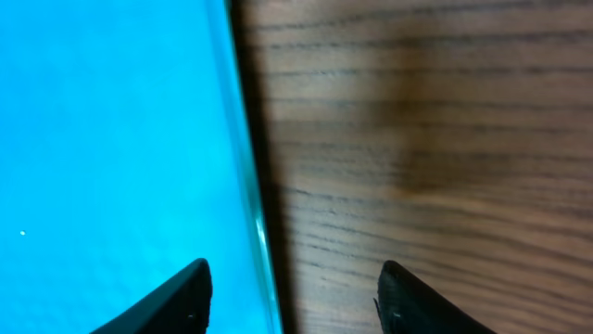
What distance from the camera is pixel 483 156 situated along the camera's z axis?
0.102 m

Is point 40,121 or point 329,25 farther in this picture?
point 40,121

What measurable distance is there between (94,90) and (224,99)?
5.9 cm

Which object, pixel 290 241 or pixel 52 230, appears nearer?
pixel 290 241

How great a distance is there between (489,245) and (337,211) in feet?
0.193

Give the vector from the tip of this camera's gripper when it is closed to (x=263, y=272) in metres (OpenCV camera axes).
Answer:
(-0.014, 0.016, 0.049)

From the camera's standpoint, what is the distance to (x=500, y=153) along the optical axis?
100mm

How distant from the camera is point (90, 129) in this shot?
0.440 feet

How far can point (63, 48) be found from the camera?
0.120 metres

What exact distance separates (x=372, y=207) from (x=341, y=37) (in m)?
0.064

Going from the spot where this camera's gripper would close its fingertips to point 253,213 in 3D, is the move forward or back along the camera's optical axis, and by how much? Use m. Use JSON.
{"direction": "forward", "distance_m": 0.037}

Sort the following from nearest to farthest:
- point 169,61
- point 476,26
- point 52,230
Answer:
1. point 476,26
2. point 169,61
3. point 52,230

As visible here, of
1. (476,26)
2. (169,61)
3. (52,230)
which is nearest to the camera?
(476,26)

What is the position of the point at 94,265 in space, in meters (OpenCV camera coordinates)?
(-0.112, 0.056, 0.168)

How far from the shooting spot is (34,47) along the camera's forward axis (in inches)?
4.86

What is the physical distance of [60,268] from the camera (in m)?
0.175

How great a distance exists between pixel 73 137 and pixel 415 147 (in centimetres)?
14.9

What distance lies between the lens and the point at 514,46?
0.088 metres

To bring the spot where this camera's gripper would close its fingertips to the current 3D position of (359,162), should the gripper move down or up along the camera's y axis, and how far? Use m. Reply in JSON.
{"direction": "up", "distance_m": 0.036}

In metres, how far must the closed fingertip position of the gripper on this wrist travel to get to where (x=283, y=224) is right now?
0.039

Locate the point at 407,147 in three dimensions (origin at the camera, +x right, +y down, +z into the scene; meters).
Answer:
(0.040, -0.006, 0.107)

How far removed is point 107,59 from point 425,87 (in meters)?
0.120

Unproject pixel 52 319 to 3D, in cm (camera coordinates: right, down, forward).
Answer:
(-15.8, 10.0, 19.4)

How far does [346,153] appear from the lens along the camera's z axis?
0.370ft

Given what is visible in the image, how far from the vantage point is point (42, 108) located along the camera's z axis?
0.136 meters

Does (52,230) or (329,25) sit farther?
(52,230)
